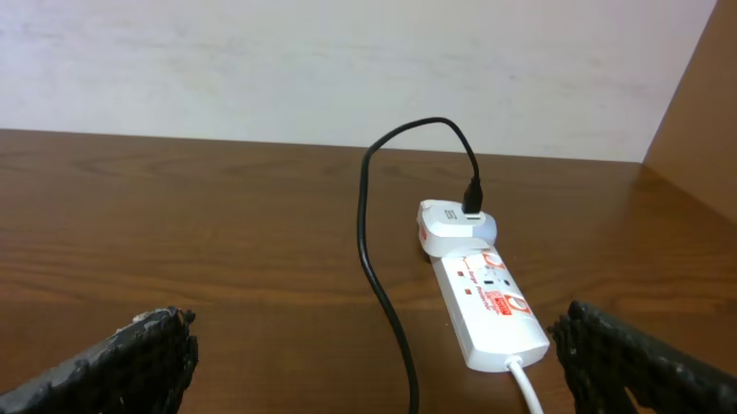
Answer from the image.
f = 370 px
Q1. Camera-to-socket @ [489, 305] range? Write N/A for anything that's not in the picture.
A1. 29.6cm

